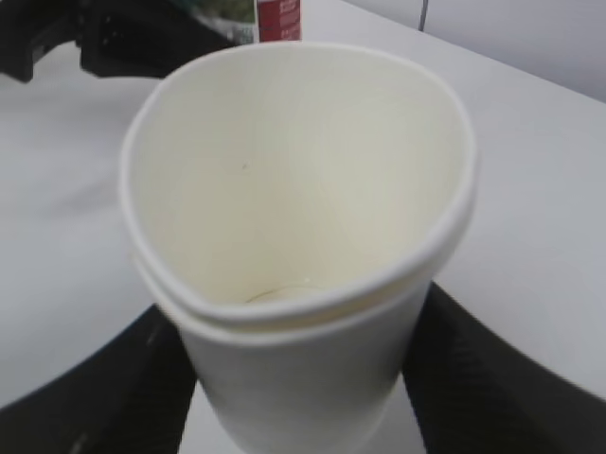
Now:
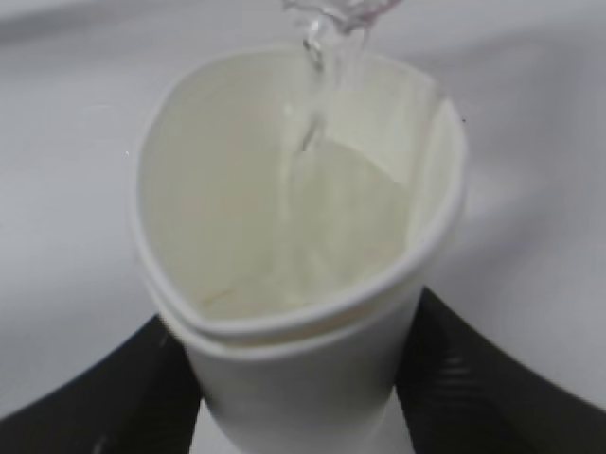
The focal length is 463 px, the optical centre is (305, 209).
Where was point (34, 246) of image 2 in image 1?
out of view
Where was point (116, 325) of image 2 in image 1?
[16, 393]
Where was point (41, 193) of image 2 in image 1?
out of view
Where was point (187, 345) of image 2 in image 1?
on the gripper
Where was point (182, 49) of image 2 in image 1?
[53, 116]
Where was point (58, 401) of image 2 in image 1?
on the gripper
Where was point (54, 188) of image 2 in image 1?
out of view
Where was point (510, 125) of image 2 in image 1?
hidden
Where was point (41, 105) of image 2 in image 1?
out of view
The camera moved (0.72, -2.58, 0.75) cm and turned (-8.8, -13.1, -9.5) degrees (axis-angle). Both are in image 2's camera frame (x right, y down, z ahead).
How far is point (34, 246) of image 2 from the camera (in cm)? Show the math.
Same point in image 1: out of view, so can't triangulate
Depth ≈ 24.3 cm
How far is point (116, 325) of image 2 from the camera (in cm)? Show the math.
Same point in image 1: (16, 393)
Lens distortion: small
Corrected for the turn = (16, 393) rotated by (8.8, 13.1, 9.5) degrees = (138, 266)
Disparity in y = 266 - 325 = -59 px
Pixels from centre = 266 - 209 = 57 px
Depth = (focal length · move down - pixels from centre · move ahead) / disparity = (463 · (-2.58) - 57 · 0.75) / (-59) = (-1194.54 - 42.75) / (-59) = -1237.29 / (-59) = 21.0 cm
